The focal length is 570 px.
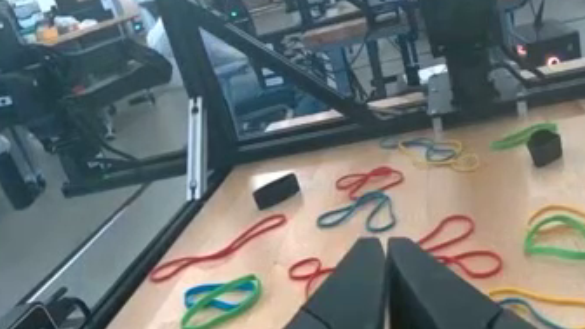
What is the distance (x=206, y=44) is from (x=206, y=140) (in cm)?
13.5

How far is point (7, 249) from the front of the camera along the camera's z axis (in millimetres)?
2982

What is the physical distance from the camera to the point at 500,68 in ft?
2.352

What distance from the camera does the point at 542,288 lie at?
37.2 cm

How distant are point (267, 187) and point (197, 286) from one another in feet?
0.576

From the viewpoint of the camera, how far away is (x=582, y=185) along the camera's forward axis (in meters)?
0.485

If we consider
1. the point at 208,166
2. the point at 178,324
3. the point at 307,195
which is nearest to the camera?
the point at 178,324

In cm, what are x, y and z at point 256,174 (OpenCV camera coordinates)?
(-4.6, 1.4, 76.3)

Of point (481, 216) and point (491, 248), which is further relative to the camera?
point (481, 216)

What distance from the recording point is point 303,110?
904 millimetres

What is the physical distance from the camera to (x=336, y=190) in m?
0.636

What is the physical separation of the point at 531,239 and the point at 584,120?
257mm

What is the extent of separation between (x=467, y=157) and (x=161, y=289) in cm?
34.9

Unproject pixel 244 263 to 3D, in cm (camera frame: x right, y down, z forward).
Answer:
(-4.4, 9.3, 53.2)

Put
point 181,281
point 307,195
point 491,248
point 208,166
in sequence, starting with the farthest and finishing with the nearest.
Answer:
point 208,166 → point 307,195 → point 181,281 → point 491,248

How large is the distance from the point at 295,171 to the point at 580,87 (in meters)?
0.373

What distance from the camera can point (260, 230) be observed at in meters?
0.594

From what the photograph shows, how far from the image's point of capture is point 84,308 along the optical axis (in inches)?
20.37

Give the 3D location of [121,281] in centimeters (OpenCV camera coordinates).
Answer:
(-16.6, 11.4, 56.5)

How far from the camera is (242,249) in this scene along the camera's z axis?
0.561 meters

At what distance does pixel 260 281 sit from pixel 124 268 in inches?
6.87

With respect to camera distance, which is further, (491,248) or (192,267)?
(192,267)
